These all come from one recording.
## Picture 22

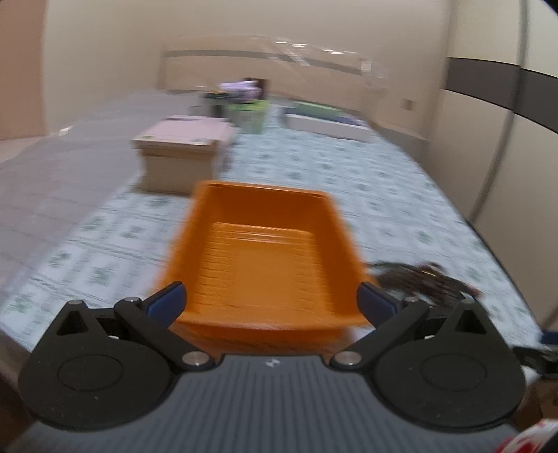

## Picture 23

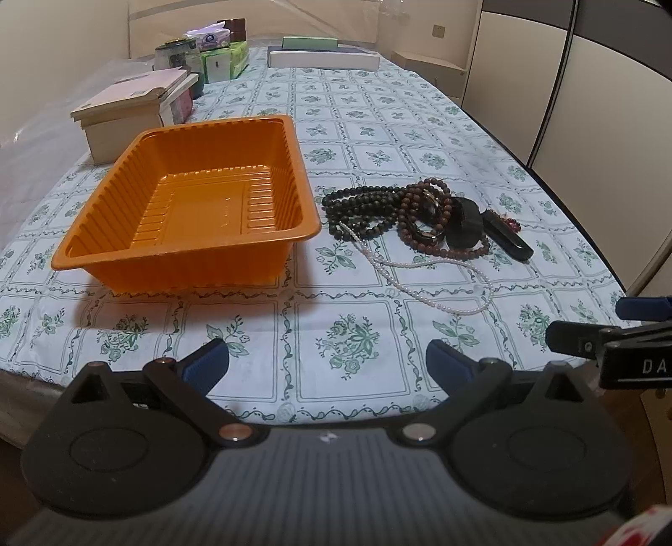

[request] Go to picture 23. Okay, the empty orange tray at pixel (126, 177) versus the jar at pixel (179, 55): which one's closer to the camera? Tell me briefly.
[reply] The empty orange tray, I think.
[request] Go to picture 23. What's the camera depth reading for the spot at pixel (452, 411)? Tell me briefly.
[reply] Depth: 6.4 centimeters.
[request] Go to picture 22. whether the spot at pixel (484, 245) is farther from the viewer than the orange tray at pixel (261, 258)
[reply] yes
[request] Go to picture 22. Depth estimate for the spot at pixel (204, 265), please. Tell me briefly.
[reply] It's roughly 33.2 centimeters from the lens.
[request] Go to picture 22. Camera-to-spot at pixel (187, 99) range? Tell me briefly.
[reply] Approximately 138.1 centimeters.
